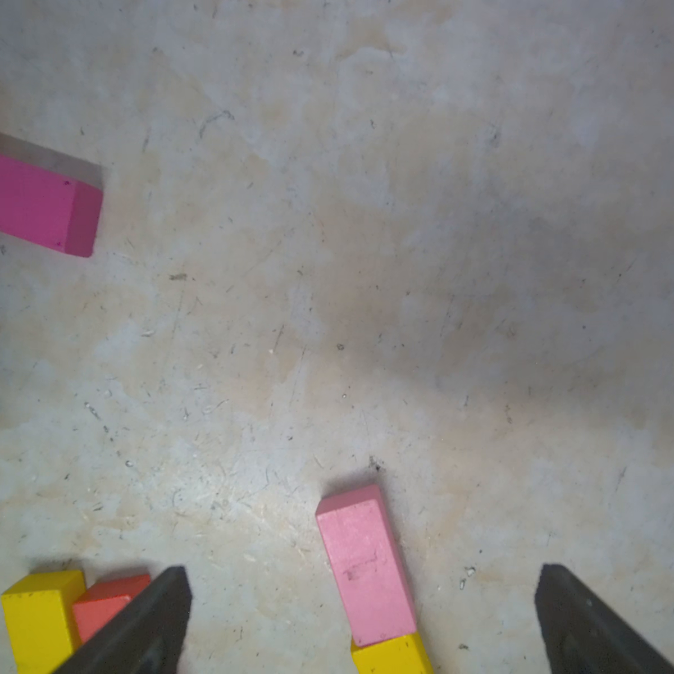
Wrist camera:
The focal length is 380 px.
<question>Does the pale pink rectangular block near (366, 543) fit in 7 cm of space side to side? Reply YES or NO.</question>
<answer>YES</answer>
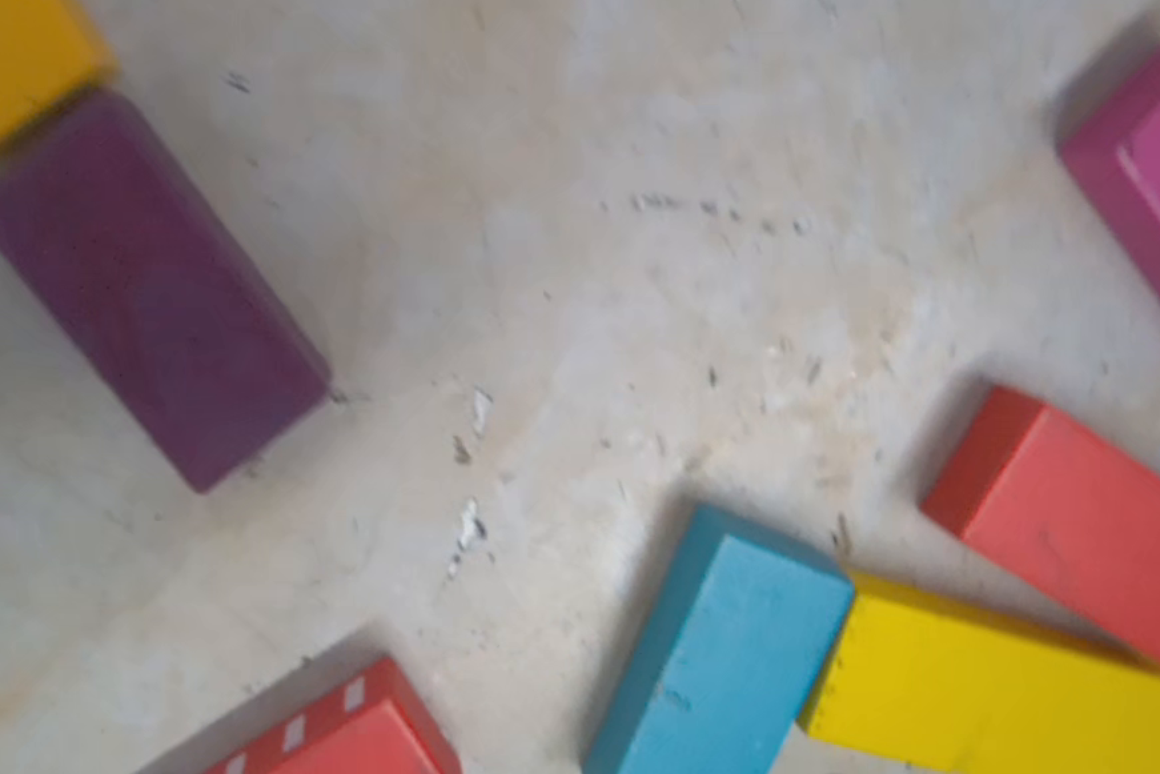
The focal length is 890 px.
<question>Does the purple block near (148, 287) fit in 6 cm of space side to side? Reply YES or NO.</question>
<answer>YES</answer>
